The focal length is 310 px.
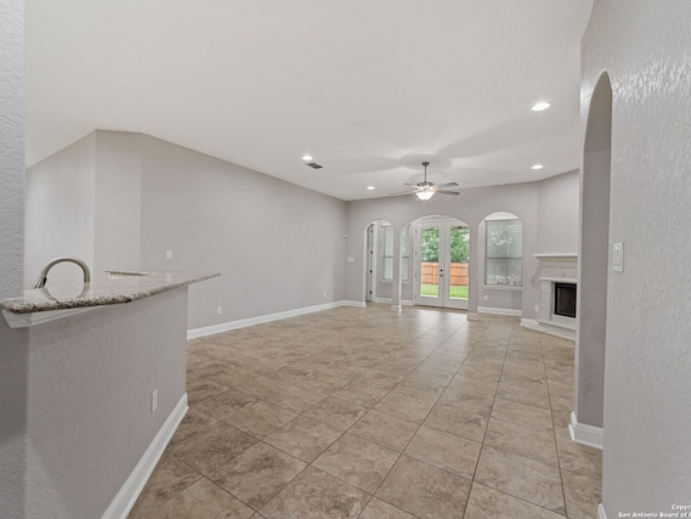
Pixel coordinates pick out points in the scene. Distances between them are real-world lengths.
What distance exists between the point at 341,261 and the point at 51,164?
20.0ft

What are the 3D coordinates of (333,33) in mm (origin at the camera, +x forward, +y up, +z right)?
(2262, 1629, -95)

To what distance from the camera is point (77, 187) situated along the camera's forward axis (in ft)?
14.1

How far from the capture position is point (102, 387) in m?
1.28

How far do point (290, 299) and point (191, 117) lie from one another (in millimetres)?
4061

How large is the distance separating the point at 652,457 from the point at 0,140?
218 cm

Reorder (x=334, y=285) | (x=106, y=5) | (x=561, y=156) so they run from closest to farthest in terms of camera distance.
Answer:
1. (x=106, y=5)
2. (x=561, y=156)
3. (x=334, y=285)

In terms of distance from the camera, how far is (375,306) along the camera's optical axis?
8.32m

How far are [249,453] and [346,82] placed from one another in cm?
305

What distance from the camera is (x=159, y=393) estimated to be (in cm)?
195

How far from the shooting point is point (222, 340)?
459cm

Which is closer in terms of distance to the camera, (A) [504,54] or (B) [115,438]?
(B) [115,438]

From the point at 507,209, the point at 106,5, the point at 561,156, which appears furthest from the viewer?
the point at 507,209

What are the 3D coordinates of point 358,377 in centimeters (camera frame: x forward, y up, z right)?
(334, -125, 13)

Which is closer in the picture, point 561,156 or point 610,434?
point 610,434

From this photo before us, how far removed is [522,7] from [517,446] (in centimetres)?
288

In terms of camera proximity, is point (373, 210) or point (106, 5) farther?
point (373, 210)

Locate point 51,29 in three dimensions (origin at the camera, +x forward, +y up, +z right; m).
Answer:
(2.18, 1.66, -2.13)

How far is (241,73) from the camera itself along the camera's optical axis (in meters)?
2.73

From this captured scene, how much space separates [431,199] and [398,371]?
491 centimetres

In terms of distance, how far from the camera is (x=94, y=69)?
8.67 feet

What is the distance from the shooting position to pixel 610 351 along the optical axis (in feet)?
4.95

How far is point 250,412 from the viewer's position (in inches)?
98.7
